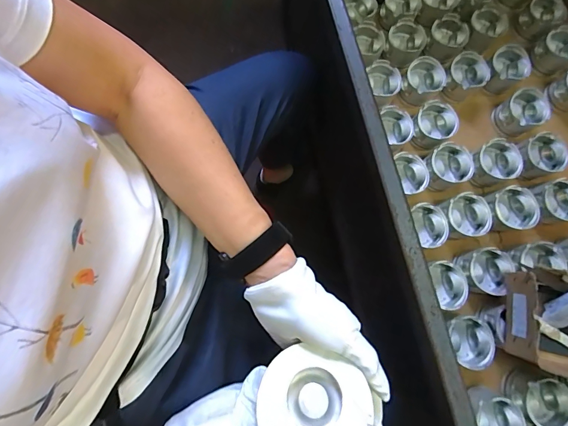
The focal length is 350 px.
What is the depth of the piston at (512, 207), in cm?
79.4
